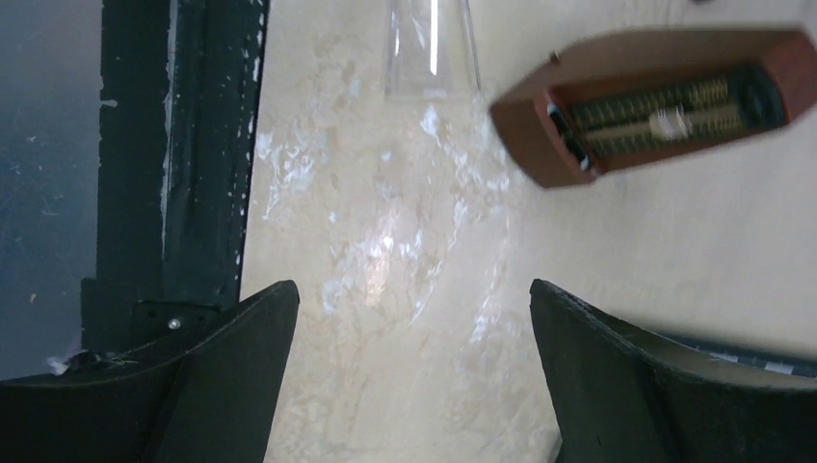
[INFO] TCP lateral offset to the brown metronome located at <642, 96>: Right: 129 millimetres.
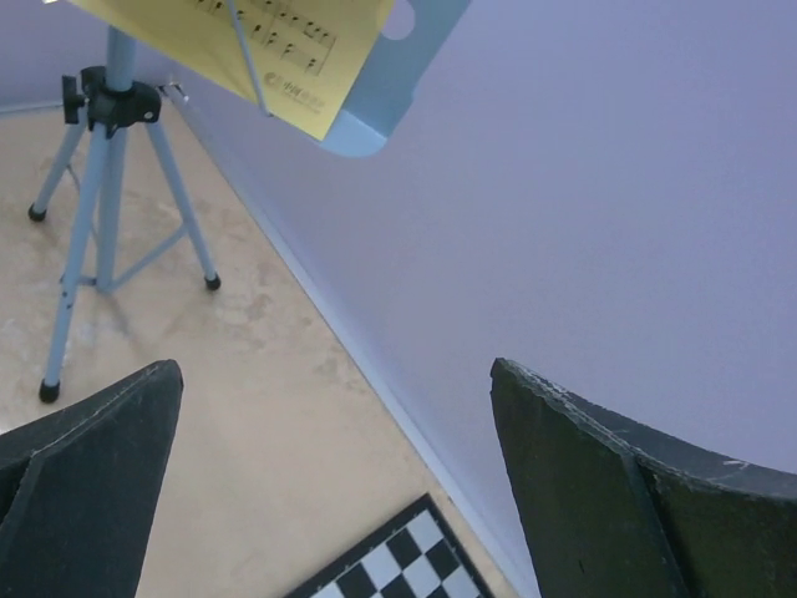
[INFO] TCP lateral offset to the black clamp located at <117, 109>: Left: 164 millimetres.
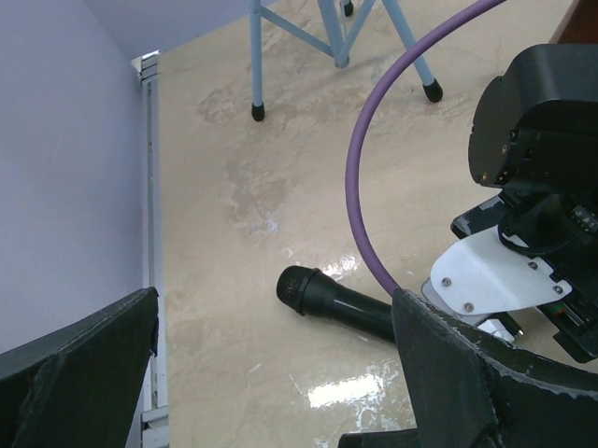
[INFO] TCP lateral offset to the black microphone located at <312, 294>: Right: 25 millimetres.
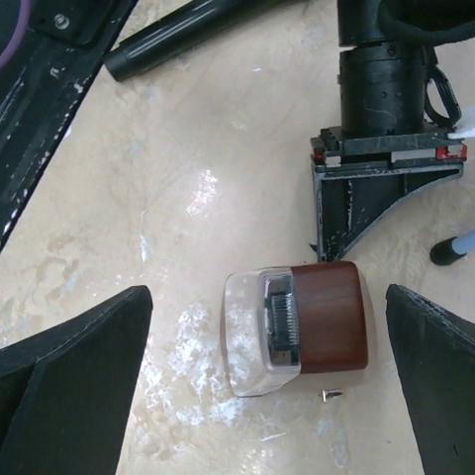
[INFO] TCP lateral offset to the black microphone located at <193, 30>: Left: 67 millimetres.
